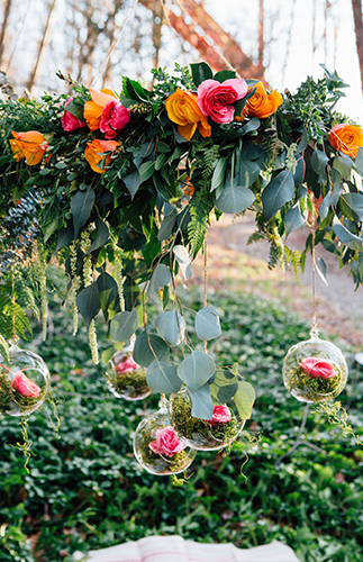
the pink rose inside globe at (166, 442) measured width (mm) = 55
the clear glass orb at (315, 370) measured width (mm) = 107
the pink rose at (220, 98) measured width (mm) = 69
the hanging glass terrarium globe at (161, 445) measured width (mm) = 102
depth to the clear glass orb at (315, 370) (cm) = 96
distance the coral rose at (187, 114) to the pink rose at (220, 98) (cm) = 5
